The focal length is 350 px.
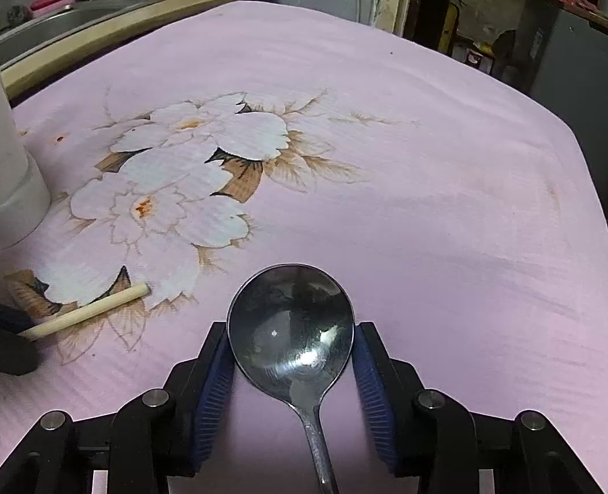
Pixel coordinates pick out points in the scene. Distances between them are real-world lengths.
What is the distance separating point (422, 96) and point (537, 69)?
0.808 meters

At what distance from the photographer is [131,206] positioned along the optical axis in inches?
6.02

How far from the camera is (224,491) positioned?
3.45 inches

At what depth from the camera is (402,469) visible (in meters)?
0.066

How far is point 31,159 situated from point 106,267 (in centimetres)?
8.5

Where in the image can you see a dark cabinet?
(596,85)

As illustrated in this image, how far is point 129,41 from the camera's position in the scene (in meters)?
0.377

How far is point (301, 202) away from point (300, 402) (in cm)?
9.7

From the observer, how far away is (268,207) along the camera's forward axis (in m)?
0.167

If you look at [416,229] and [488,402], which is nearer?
[488,402]

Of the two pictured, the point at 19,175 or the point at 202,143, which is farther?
the point at 202,143

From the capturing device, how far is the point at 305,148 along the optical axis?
0.650ft

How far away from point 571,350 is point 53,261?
9.12 inches

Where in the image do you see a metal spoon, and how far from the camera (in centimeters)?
[291, 322], 11.4 centimeters

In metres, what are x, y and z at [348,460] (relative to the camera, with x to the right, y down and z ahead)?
(0.015, 0.068, 0.097)

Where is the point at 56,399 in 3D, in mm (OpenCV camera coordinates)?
(-88, 56, 96)

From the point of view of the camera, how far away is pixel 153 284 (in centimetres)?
13.3

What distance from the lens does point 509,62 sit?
107.7 centimetres
